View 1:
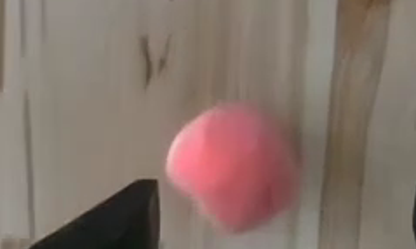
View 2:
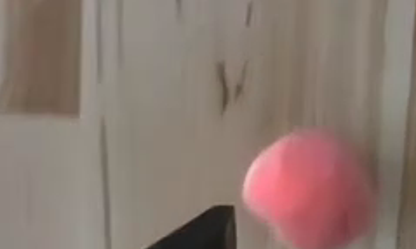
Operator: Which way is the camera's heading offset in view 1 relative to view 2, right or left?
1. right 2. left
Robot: 1. right
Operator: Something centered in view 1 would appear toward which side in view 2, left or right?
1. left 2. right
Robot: 2. right
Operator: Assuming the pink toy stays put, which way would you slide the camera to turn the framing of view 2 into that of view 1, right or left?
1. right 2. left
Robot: 1. right
